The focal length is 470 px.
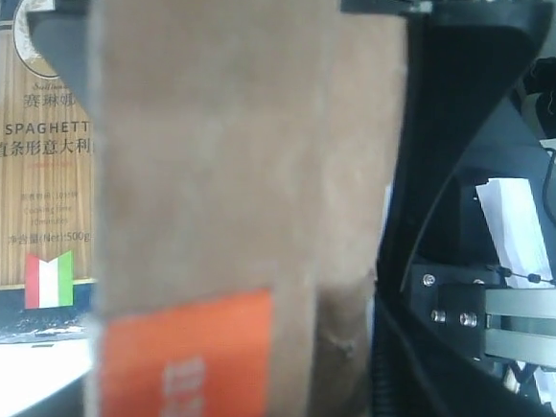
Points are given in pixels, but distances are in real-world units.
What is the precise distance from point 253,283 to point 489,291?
0.28 meters

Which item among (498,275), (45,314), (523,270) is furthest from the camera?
(523,270)

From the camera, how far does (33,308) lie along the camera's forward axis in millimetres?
317

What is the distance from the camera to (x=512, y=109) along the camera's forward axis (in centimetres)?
49.1

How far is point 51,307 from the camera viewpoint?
31.8cm

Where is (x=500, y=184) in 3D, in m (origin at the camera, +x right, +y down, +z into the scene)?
(0.224, -0.024, 0.477)

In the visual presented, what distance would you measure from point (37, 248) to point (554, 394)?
0.43 m

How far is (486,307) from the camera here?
0.31 m

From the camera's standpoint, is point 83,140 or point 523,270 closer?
point 83,140

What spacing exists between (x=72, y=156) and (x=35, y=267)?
80mm

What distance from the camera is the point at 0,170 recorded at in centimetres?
33.1

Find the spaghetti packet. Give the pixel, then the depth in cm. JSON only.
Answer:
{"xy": [39, 173], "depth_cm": 33.2}

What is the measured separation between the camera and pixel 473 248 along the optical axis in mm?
469

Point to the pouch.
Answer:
[242, 173]

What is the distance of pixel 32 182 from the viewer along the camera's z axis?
1.085 feet

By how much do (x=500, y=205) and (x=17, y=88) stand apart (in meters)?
0.44

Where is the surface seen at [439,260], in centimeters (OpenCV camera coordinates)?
(16.4, 5.2, 48.4)

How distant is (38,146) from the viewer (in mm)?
335

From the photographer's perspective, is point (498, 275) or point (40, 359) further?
point (498, 275)
